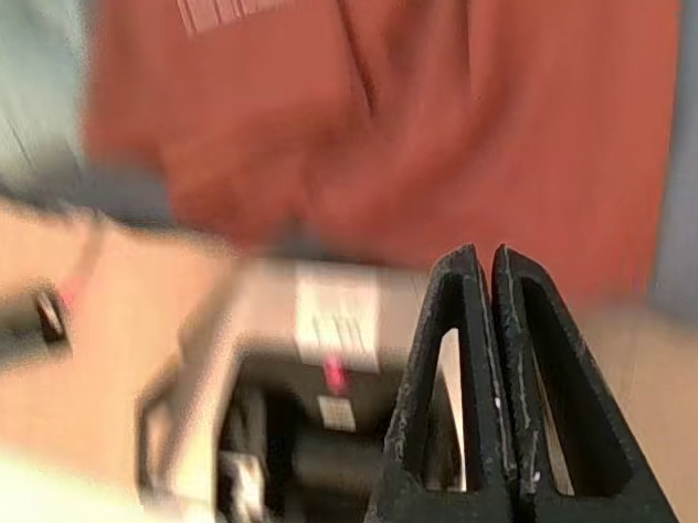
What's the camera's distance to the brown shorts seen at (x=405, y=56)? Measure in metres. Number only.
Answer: 0.448
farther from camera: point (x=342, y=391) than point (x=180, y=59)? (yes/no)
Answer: Yes
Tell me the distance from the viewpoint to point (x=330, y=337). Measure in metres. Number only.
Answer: 0.863
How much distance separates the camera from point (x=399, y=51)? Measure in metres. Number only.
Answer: 0.450
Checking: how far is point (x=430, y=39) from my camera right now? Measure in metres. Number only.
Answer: 0.440
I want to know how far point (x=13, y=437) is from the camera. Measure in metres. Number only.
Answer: 1.329
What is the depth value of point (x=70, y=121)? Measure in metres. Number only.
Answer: 0.503
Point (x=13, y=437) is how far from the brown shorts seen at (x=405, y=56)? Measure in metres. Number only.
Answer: 1.168
